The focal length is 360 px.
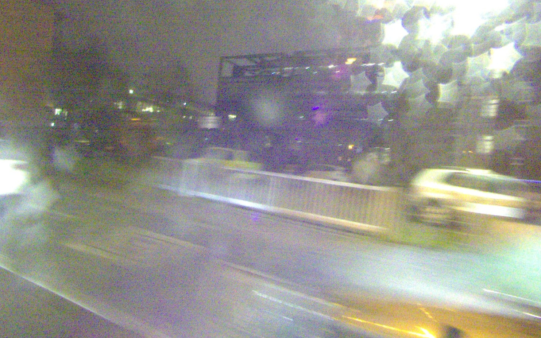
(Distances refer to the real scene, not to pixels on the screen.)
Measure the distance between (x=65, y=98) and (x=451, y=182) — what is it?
15085 mm

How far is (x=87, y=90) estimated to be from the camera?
14.6m

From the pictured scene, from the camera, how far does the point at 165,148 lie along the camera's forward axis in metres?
16.7

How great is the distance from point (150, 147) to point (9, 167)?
30.6 feet

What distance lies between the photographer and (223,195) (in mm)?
12227

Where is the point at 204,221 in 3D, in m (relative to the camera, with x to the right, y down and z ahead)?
(-1.48, 1.12, 7.99)

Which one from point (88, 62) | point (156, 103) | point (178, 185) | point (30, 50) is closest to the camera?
point (178, 185)

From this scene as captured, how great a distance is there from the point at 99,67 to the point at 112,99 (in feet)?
7.80

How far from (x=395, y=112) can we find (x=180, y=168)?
124 ft

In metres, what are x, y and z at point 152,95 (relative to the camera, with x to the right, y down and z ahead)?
(-18.59, -11.07, 56.96)

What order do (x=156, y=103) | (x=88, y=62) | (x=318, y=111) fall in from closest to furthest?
(x=88, y=62) → (x=318, y=111) → (x=156, y=103)

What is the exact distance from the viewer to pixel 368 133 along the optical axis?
149 feet

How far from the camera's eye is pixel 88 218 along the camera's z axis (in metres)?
6.95

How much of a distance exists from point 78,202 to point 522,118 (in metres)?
41.7

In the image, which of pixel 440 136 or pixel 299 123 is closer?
pixel 440 136

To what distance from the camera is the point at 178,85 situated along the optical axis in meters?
54.1

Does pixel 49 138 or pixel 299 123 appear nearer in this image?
pixel 49 138

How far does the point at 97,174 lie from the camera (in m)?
12.7

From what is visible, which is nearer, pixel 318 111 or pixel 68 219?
pixel 68 219

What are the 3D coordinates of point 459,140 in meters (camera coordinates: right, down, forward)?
(20.96, -3.03, 39.74)

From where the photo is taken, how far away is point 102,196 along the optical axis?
9.99 meters

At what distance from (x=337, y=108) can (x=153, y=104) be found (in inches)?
1147

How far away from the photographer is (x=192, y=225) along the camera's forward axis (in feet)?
24.2
